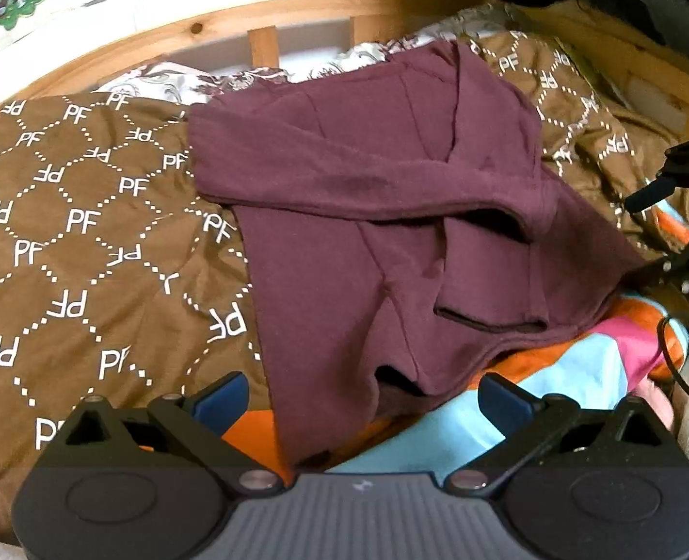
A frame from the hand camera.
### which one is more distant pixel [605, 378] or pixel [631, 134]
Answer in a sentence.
Pixel [631, 134] is the more distant one.

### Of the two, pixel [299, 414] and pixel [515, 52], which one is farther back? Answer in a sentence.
Pixel [515, 52] is the farther one.

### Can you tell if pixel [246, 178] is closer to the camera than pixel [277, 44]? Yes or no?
Yes

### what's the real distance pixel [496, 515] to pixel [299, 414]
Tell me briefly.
Looks like 17.2 cm.

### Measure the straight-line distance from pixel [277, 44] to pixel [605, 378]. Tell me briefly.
approx 63.4 cm

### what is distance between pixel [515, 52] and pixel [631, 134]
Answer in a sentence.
I'd say 21.2 cm.

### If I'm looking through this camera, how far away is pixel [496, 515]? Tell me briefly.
Approximately 4.6 cm.

